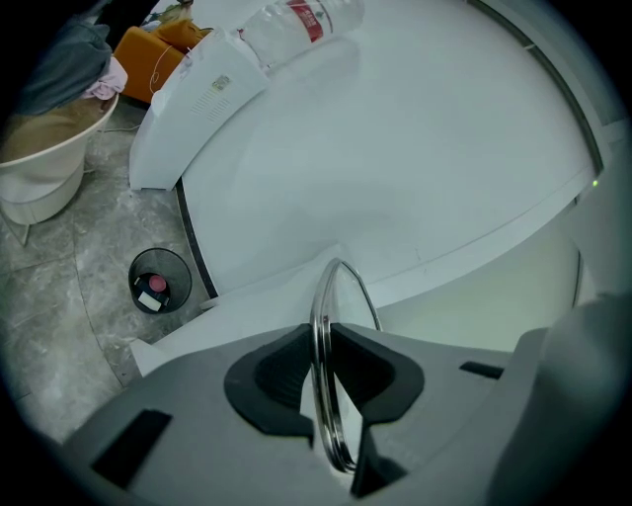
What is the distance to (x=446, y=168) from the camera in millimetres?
342

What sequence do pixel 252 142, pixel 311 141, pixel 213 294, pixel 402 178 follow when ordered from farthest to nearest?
pixel 213 294 > pixel 252 142 > pixel 311 141 > pixel 402 178

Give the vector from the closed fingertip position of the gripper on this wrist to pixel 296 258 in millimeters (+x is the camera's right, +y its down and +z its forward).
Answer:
(-81, -32, 421)

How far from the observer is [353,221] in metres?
0.456

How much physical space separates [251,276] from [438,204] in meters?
0.740

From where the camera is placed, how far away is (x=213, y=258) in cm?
67.3

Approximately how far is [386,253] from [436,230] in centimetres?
17.6

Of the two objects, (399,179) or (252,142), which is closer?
(399,179)

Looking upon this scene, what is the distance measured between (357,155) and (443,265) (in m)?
0.444

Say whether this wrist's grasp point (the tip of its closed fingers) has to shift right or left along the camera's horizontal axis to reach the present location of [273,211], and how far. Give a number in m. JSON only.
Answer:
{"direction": "left", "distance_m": 0.172}

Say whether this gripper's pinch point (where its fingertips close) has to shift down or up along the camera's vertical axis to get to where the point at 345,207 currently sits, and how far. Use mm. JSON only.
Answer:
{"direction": "up", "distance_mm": 197}

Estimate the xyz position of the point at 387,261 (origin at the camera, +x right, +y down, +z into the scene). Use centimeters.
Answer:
(22.1, 2.8, 44.3)

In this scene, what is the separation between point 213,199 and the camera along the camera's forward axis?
625 millimetres

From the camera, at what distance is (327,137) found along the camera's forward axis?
1.428ft

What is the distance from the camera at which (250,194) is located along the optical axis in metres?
0.554

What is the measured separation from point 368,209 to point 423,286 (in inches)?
12.04

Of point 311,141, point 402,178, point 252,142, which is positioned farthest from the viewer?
point 252,142

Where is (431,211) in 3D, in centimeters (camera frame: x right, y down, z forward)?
(34.6, -12.3, 38.2)

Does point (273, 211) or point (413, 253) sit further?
point (273, 211)

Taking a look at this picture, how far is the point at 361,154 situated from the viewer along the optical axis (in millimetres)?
415

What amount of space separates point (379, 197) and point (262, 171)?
0.444 m

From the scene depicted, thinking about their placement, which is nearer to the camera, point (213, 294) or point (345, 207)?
point (345, 207)

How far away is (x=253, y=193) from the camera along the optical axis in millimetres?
550

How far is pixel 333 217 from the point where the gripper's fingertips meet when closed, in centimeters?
40.1

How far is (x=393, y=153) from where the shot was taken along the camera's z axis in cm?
38.6

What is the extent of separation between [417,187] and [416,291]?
0.328 metres

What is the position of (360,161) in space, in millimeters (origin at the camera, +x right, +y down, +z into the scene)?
(139, -288, 420)
